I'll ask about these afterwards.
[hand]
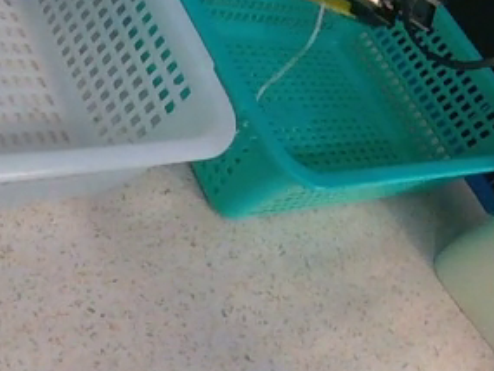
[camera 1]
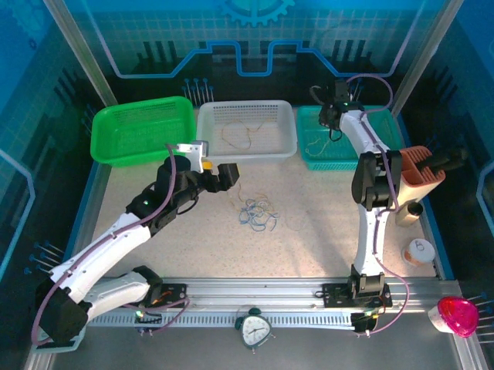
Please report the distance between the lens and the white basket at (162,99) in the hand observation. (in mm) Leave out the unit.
421

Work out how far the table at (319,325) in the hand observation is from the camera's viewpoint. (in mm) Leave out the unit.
503

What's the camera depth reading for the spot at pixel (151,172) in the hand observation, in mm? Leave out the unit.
488

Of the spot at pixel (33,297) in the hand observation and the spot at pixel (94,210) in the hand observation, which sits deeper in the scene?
spot at pixel (94,210) in the hand observation

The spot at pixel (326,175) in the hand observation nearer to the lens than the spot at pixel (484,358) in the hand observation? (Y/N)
Y

